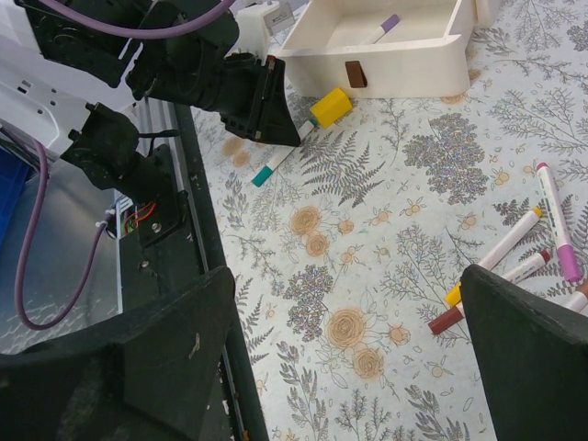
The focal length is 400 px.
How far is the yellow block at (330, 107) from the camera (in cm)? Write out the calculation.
Physical size ≈ 5.1 cm
Opposite edges: (316, 119), (346, 96)
Size in pixels = √((346 − 316)² + (119 − 96)²) = 38 px
Depth = focal length × physical size / size in pixels = 400 × 5.1 / 38 = 53.7 cm
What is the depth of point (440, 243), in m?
0.40
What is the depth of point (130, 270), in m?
0.55
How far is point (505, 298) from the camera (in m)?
0.11
